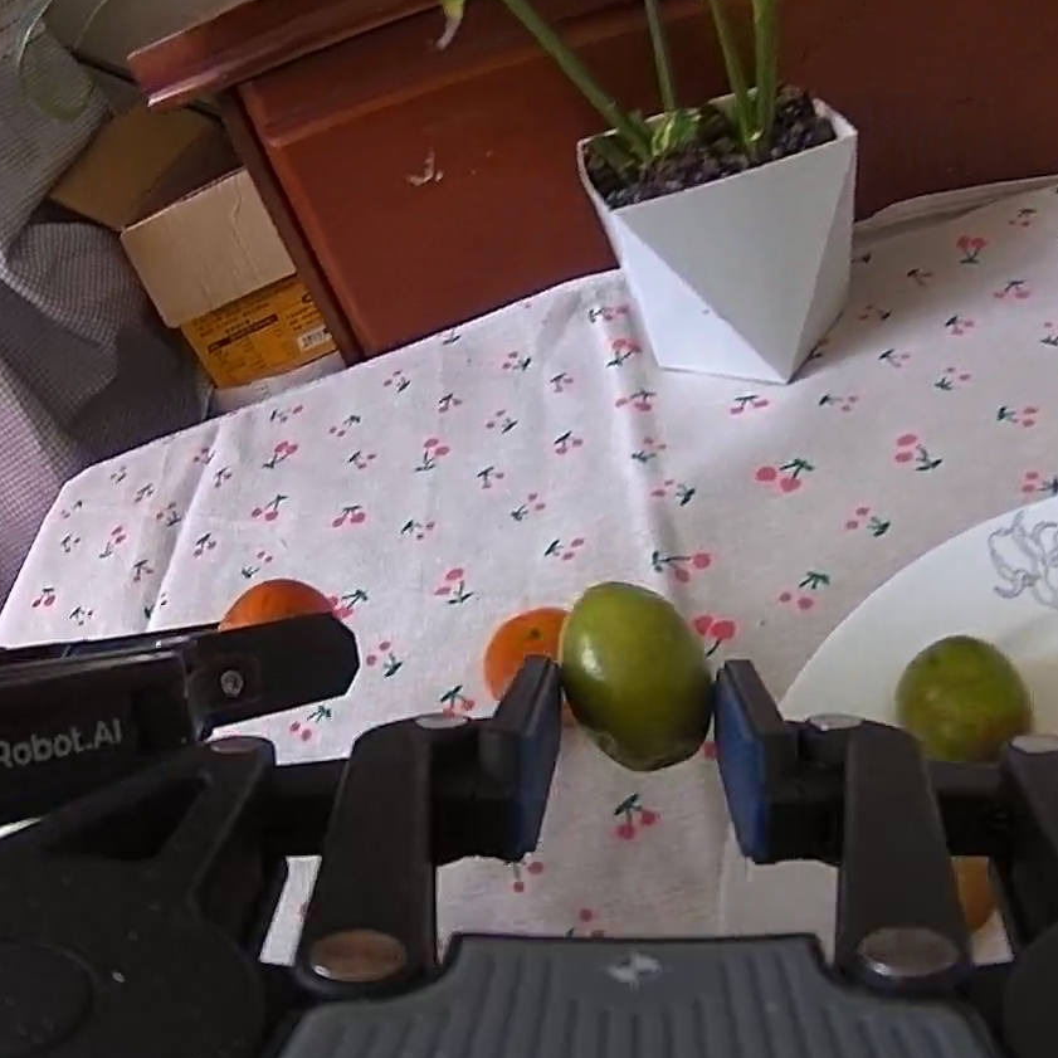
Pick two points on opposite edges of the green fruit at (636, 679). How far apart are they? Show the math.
True size ~ 3.1 cm
Edges: (612, 581), (659, 769)
Apparent size = sqrt((659 - 612)**2 + (769 - 581)**2) = 194 px
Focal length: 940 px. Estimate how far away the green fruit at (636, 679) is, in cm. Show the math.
Depth = focal length * true size / apparent size = 940 * 3.1 / 194 = 15.0 cm
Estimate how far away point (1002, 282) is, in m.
0.352
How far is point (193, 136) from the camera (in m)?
0.671
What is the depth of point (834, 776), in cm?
9.5
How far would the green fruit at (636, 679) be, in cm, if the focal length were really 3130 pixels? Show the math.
Depth = focal length * true size / apparent size = 3130 * 3.1 / 194 = 50.0 cm
